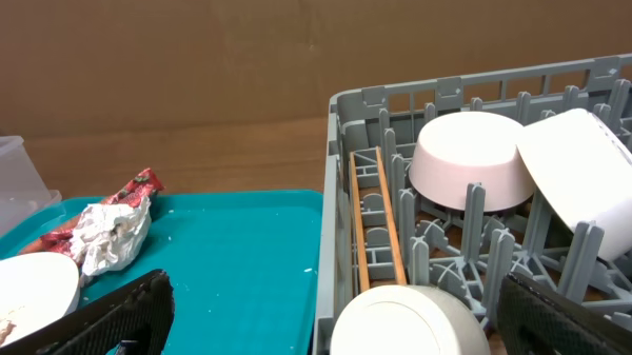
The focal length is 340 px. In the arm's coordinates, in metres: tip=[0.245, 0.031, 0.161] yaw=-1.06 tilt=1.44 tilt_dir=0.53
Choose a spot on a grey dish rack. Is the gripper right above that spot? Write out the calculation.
Grey dish rack: pixel (621, 87)
Where the gripper would land: below the picture
Gap right in the picture ≈ 0.311 m
Gap up in the picture ≈ 0.309 m
Picture right, in the arm's axes = (cos(yaw), sin(yaw)) = (cos(-1.06), sin(-1.06)) = (0.489, -0.872)
Picture up, in the arm's axes = (-sin(yaw), cos(yaw)) = (0.872, 0.489)
Move = gap right * picture right + gap up * picture up = 0.311 * (0.489, -0.872) + 0.309 * (0.872, 0.489) = (0.422, -0.120) m
Target = tip + move = (0.245, 0.031) + (0.422, -0.120) = (0.667, -0.089) m
Distance to move = sqrt(0.422^2 + (-0.120)^2) = 0.439 m
Lined up (within 0.02 m)? 0.439 >= 0.02, so no
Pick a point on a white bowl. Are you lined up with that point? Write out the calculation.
White bowl: pixel (595, 184)
Where the gripper would land: below the picture
Gap right in the picture ≈ 0.158 m
Gap up in the picture ≈ 0.117 m
Picture right, in the arm's axes = (cos(yaw), sin(yaw)) = (cos(-1.06), sin(-1.06)) = (0.489, -0.872)
Picture up, in the arm's axes = (-sin(yaw), cos(yaw)) = (0.872, 0.489)
Move = gap right * picture right + gap up * picture up = 0.158 * (0.489, -0.872) + 0.117 * (0.872, 0.489) = (0.179, -0.081) m
Target = tip + move = (0.245, 0.031) + (0.179, -0.081) = (0.424, -0.050) m
Distance to move = sqrt(0.179^2 + (-0.081)^2) = 0.196 m
Lined up (within 0.02 m)? 0.196 >= 0.02, so no
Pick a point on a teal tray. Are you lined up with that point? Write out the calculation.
Teal tray: pixel (233, 242)
Where the gripper would land: below the picture
Gap right in the picture ≈ -0.135 m
Gap up in the picture ≈ 0.205 m
Picture right, in the arm's axes = (cos(yaw), sin(yaw)) = (cos(-1.06), sin(-1.06)) = (0.489, -0.872)
Picture up, in the arm's axes = (-sin(yaw), cos(yaw)) = (0.872, 0.489)
Move = gap right * picture right + gap up * picture up = -0.135 * (0.489, -0.872) + 0.205 * (0.872, 0.489) = (0.113, 0.218) m
Target = tip + move = (0.245, 0.031) + (0.113, 0.218) = (0.358, 0.249) m
Distance to move = sqrt(0.113^2 + 0.218^2) = 0.246 m
Lined up (within 0.02 m)? 0.246 >= 0.02, so no
